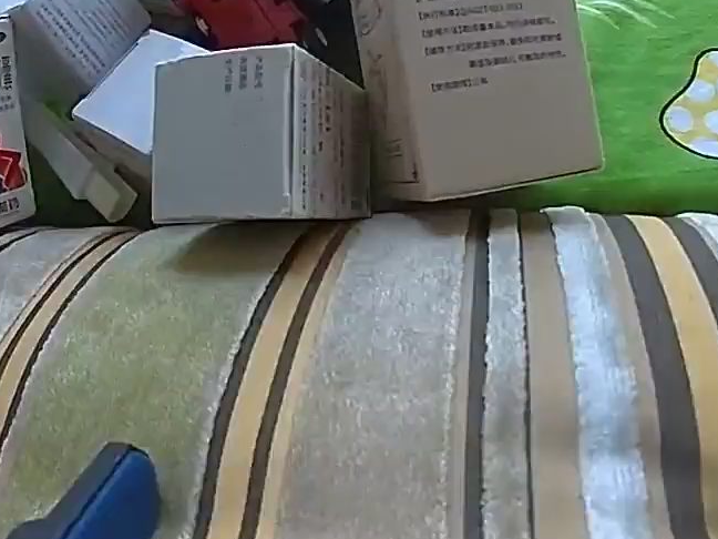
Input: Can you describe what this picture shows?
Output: Several pale cartons, some with printed text, sit in a cluster between a striped plush fabric and a bright green patterned cloth, with a red object behind them and a blue and black object at the lower left edge.
Input: The squat grey-white carton seen at (263, 134): how wide? Roughly is fine. Use a full sentence.
Output: The squat grey-white carton seen at (263, 134) is roughly 4 cm across.
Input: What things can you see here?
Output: I can see several cartons, a red object, striped fabric, a green patterned cloth, and a blue and black object at the edge.
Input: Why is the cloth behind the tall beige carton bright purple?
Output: It isn't purple; the cloth behind that carton is bright green.
